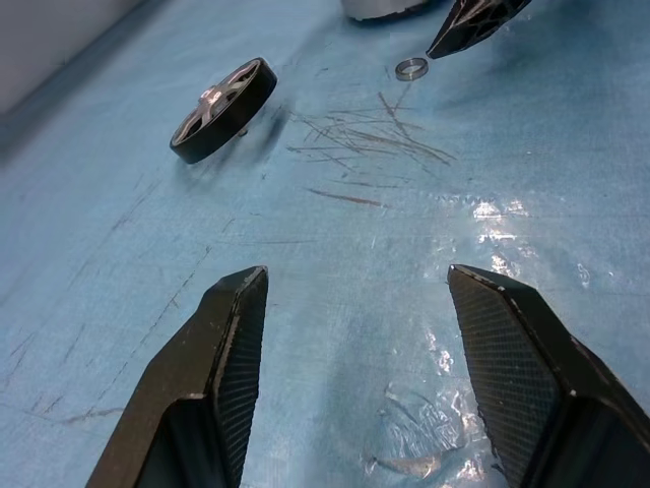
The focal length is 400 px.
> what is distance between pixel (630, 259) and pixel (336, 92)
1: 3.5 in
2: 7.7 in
2
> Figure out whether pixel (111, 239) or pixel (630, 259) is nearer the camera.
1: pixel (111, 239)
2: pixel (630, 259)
2
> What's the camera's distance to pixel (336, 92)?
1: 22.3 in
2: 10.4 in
2
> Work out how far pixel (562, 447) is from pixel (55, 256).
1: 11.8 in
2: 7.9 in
1
